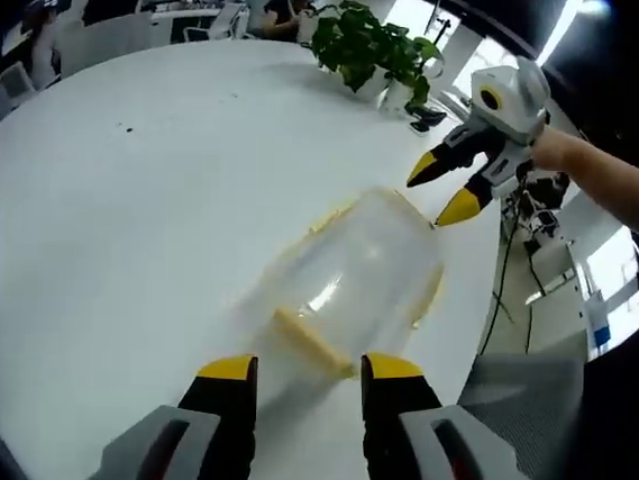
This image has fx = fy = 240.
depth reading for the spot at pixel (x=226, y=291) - 197 mm
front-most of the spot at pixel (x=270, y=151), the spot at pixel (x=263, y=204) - the spot at pixel (x=263, y=204)
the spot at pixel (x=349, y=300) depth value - 239 mm
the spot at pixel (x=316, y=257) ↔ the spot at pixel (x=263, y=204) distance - 86 mm
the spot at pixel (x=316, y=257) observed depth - 253 mm
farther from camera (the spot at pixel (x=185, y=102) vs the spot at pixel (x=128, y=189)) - the spot at pixel (x=185, y=102)
